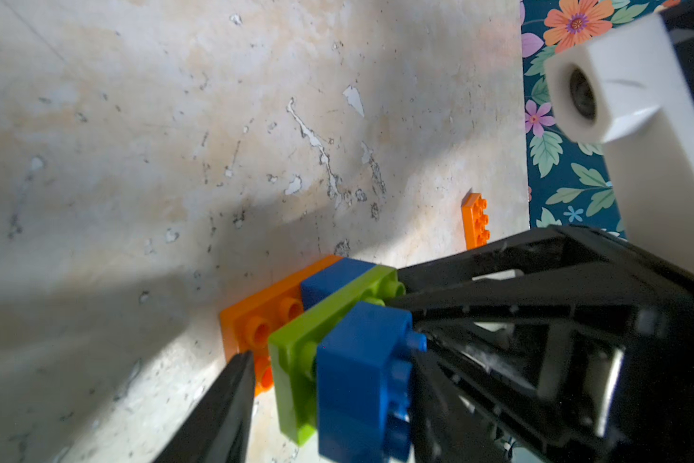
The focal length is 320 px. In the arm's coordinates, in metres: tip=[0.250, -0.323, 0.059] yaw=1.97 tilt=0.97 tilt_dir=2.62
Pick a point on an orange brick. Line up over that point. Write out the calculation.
Orange brick: pixel (261, 319)
Spot straight below the gripper: (334, 367)
Error right in the image: about -0.002 m
Error up in the image: about 0.007 m
Image right, in the arm's axes = (cos(yaw), sin(yaw)) = (cos(1.97), sin(1.97)) = (-0.389, 0.921)
Image up, in the arm's axes = (-sin(yaw), cos(yaw)) = (-0.921, -0.389)
Move = error right * image right + error up * image up = -0.002 * (-0.389, 0.921) + 0.007 * (-0.921, -0.389) = (-0.006, -0.005) m
New position = tip + move = (0.250, -0.323) + (-0.006, -0.005) = (0.244, -0.328) m
Distance to move = sqrt((-0.006)^2 + (-0.005)^2) = 0.008 m
Lined up already (within 0.02 m)? 0.008 < 0.02, so yes
